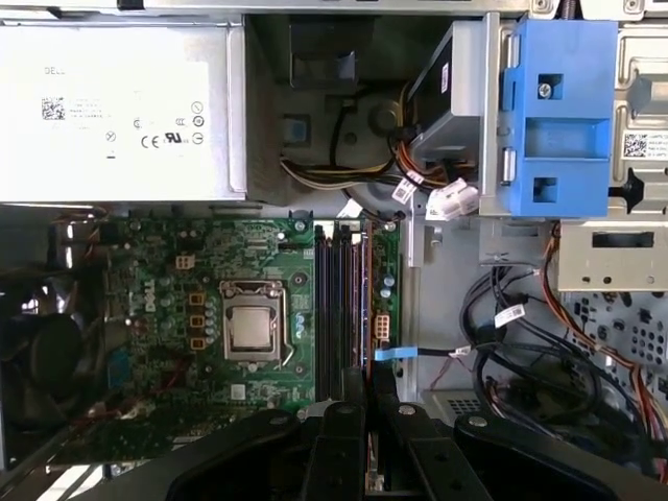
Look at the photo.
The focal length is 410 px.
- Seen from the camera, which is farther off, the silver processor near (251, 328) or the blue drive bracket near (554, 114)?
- the silver processor
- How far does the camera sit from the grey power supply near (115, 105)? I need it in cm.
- 18 cm
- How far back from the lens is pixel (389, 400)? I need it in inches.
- 5 in
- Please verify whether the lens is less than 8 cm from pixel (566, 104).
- no
